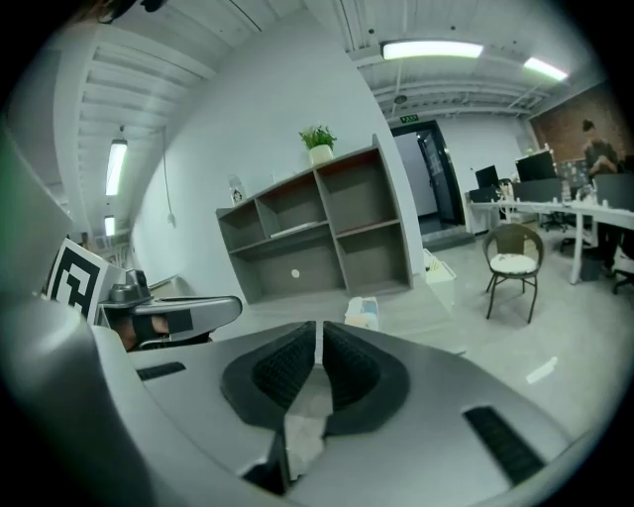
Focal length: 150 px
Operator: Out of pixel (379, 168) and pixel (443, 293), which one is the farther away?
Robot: Pixel (443, 293)
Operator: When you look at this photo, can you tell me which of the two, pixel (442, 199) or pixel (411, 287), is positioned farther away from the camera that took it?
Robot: Pixel (442, 199)
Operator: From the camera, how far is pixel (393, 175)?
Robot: 0.53m
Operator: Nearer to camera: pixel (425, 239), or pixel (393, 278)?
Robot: Pixel (393, 278)
